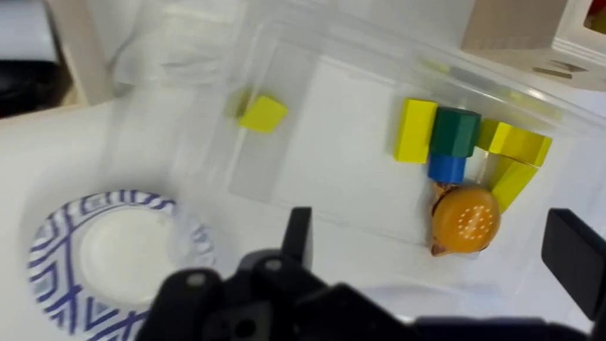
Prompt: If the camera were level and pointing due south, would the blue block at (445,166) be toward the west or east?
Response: west

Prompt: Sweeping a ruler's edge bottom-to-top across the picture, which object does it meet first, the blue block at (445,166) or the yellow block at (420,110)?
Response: the blue block

